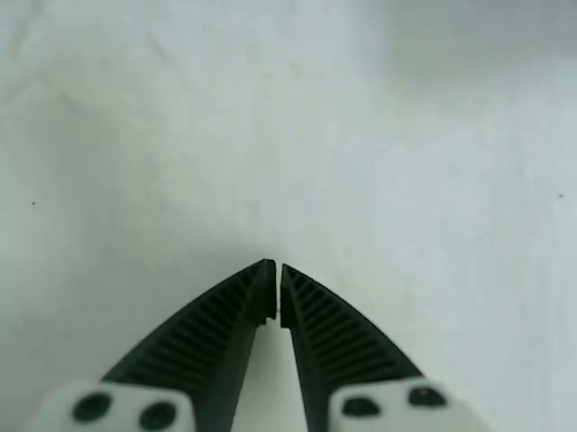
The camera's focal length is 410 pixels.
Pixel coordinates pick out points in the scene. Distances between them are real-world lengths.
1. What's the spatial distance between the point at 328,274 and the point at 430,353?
4 cm.
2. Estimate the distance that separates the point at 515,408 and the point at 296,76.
13 cm.
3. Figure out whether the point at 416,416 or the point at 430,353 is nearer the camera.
The point at 416,416.
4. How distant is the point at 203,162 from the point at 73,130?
5 cm.
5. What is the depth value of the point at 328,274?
14 cm.
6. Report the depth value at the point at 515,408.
13 cm.
